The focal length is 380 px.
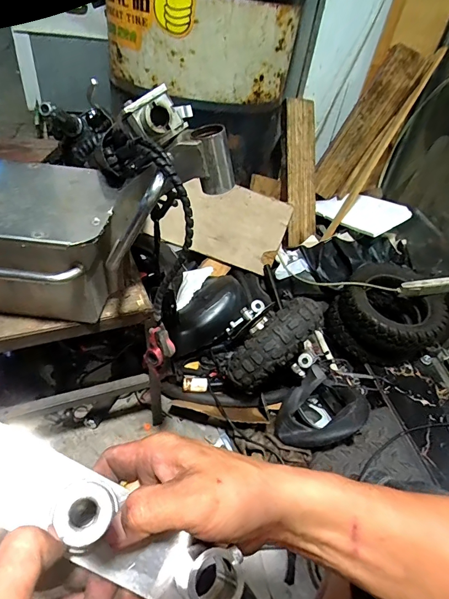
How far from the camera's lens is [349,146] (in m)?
1.250

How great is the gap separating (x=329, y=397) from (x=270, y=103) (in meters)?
0.864

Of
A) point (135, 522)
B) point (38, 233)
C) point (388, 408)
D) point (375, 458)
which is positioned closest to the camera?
point (135, 522)

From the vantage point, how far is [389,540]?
9.96 inches

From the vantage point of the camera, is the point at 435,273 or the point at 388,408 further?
the point at 435,273

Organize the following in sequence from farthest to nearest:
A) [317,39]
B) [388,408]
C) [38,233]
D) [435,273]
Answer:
[317,39]
[435,273]
[388,408]
[38,233]

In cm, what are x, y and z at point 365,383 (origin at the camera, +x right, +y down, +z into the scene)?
(38.3, 22.6, 102.7)

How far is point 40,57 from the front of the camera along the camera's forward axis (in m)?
1.419

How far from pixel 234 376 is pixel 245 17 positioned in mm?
880

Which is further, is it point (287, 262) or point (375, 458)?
point (287, 262)

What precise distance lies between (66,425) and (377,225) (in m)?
1.061

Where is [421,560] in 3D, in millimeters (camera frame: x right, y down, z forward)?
(130, 172, 249)

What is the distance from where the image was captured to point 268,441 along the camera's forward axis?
2.851 feet

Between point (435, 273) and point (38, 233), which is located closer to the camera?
point (38, 233)

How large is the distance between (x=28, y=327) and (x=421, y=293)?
93.0 cm

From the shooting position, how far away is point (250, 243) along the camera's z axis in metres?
1.190

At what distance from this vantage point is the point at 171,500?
21.9 cm

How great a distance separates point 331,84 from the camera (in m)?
1.241

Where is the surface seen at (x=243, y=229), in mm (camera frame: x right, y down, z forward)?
(59, -217, 1182)

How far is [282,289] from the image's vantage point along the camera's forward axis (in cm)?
119.2

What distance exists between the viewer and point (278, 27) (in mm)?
1006

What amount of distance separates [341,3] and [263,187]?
1.840 feet

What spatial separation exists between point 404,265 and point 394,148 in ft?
1.674
